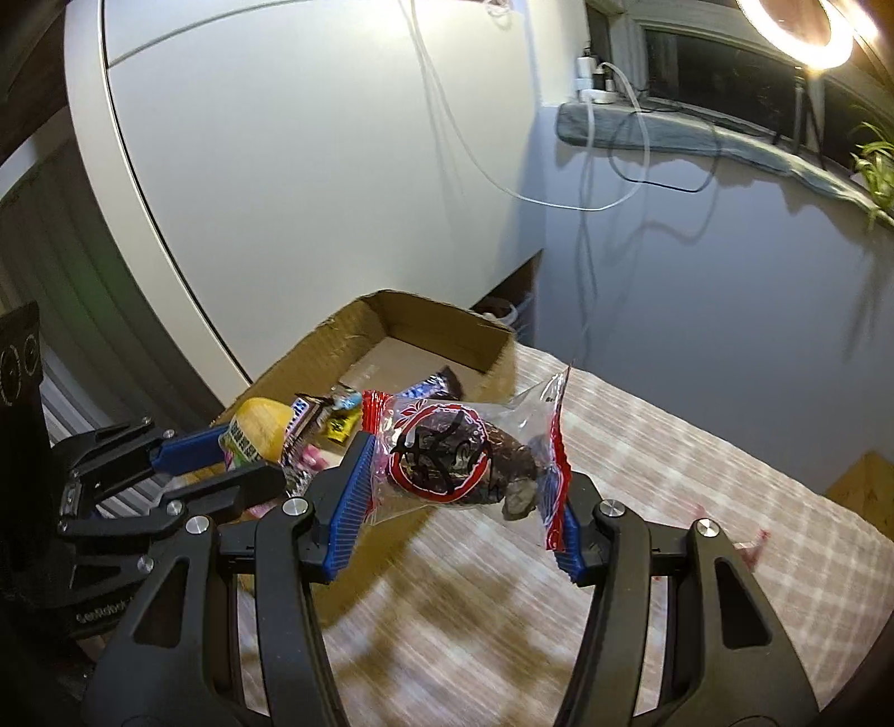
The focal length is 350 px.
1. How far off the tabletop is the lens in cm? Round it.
The camera is at 24 cm.
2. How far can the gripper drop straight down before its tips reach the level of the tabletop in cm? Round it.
I'd estimate 12 cm.
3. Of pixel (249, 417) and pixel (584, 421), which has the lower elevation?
It's pixel (584, 421).
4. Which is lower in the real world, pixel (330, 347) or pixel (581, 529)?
It's pixel (330, 347).
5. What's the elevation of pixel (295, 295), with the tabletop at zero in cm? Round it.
Its height is 7 cm.
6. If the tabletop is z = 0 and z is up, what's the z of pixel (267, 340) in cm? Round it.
It's 4 cm up.
